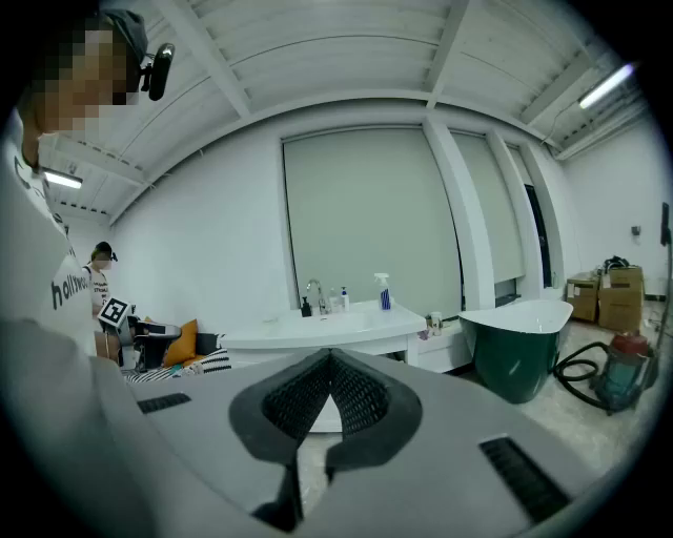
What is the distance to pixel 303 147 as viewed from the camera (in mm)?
1418

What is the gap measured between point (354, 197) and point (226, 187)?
1242 millimetres

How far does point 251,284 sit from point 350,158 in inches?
58.95

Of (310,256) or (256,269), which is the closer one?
(256,269)

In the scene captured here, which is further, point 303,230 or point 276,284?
point 303,230

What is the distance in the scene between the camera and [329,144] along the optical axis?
4.598ft

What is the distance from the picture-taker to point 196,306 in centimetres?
123.0

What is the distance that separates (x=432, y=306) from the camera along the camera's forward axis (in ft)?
4.311

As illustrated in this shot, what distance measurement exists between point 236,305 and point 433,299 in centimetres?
176.0

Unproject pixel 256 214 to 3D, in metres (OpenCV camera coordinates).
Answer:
(-0.662, -0.468, 1.229)

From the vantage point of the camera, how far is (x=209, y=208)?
126.3 cm

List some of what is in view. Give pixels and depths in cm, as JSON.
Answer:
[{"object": "spray bottle", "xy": [385, 291], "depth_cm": 96.0}]

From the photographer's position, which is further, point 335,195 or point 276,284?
point 335,195

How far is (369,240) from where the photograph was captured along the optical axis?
1.350m

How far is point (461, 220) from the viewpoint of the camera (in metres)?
1.207

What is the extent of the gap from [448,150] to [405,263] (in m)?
1.242

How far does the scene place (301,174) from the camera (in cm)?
140.5

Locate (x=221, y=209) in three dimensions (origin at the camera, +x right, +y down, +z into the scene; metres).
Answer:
(-1.056, -0.567, 1.253)
